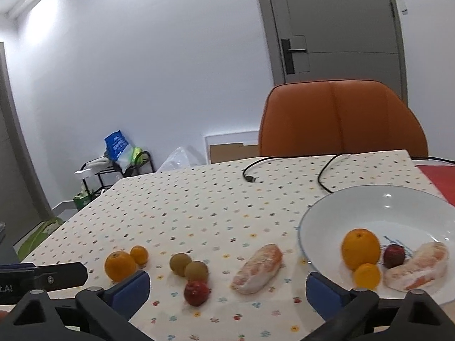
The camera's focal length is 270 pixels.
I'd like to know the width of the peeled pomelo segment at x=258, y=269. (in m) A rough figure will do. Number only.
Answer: 0.03
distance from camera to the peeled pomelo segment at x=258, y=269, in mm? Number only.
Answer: 242
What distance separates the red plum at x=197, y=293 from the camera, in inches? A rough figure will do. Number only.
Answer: 9
